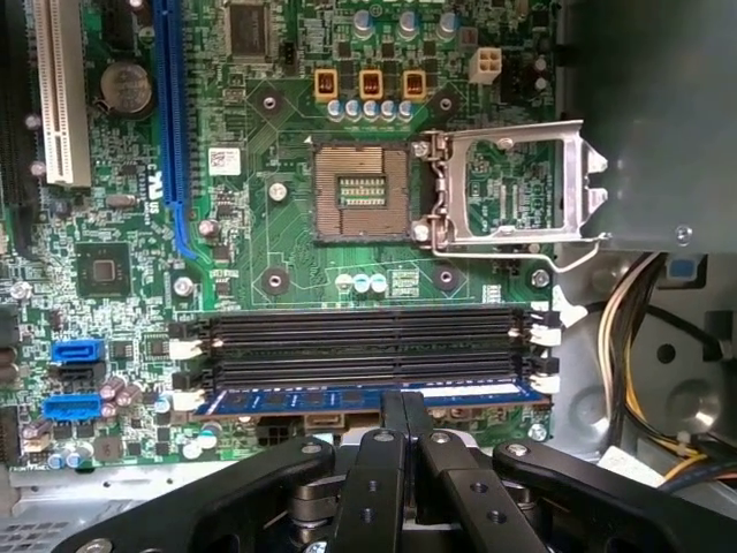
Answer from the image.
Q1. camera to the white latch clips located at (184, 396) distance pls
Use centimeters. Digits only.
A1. 18.3

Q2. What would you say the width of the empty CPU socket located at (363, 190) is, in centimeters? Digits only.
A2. 4.0

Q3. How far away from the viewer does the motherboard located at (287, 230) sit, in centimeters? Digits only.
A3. 19.7

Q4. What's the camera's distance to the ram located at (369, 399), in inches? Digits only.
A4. 7.3

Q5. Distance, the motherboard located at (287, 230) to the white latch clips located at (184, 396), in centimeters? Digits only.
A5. 8.0

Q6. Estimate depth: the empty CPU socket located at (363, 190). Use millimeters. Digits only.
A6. 197

